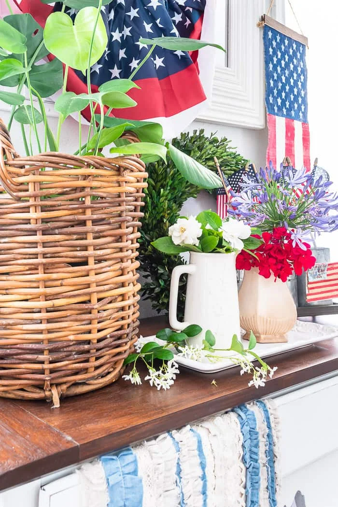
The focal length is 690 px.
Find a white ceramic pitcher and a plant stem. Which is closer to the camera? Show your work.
White ceramic pitcher: at (207, 297), depth ~ 135.4 cm
Plant stem: at (31, 103), depth ~ 119.4 cm
Compare the depths: 119.4 < 135.4
Answer: plant stem
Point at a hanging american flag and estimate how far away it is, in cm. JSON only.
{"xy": [286, 99], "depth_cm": 219.2}
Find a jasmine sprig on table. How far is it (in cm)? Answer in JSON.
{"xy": [193, 354], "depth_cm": 131.4}
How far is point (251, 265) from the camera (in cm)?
148.7
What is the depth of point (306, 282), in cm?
169.6
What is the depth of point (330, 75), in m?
2.626
